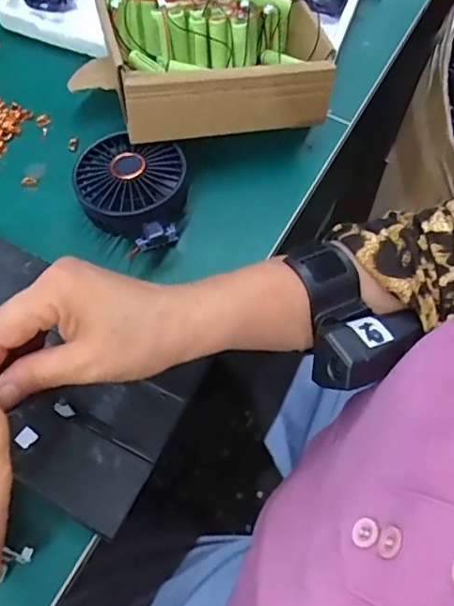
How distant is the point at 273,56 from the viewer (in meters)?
0.444

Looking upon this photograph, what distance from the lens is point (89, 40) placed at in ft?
1.543

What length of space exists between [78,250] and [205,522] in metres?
0.779

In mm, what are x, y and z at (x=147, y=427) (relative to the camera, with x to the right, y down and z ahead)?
(-52, 81, 349)

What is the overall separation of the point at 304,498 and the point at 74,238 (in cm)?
26.6

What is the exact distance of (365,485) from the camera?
250 mm

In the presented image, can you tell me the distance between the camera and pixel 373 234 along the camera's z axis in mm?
325

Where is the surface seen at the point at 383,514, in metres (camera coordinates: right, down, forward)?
(0.067, 0.090, 0.232)

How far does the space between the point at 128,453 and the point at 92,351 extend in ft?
0.323

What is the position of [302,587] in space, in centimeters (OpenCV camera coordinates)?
(3.2, 12.3, 23.7)

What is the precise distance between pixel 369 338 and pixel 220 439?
2.651ft

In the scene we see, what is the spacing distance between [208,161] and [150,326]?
215 millimetres

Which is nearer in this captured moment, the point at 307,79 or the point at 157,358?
the point at 157,358

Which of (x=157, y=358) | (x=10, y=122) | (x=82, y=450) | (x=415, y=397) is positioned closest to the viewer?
(x=415, y=397)

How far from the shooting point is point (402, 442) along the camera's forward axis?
0.243m

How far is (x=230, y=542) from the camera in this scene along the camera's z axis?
55.8 centimetres

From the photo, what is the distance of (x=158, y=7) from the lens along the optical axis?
399 mm

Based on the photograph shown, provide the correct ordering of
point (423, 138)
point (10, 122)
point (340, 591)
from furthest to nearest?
point (423, 138)
point (10, 122)
point (340, 591)

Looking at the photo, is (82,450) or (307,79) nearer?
(82,450)

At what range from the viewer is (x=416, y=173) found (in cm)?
63.4

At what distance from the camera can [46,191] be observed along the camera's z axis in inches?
17.32

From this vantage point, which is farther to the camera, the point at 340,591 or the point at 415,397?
the point at 415,397

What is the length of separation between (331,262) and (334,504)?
0.438 feet
